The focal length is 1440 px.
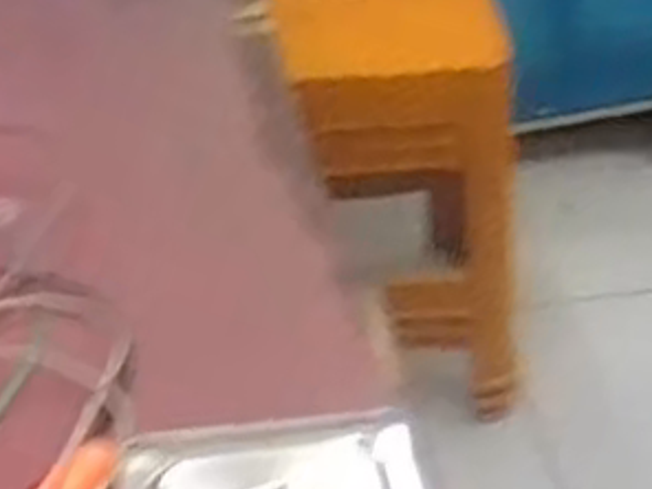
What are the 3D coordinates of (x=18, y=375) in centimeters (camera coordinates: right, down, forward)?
(-17.7, 7.5, 81.7)

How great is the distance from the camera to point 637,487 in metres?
1.873

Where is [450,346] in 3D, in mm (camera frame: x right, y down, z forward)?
(155, 129, 1798)

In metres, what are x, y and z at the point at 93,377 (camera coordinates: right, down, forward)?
(-0.137, 0.079, 0.838)

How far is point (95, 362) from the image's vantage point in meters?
0.845

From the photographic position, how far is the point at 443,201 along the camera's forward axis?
1.955 m

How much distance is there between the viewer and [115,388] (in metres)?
0.821

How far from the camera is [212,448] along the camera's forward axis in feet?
2.584

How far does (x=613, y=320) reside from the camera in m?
1.939

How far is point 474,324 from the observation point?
5.925 ft

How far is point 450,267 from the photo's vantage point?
210.0 cm

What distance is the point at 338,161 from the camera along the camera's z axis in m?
1.698

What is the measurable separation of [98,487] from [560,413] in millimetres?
1219
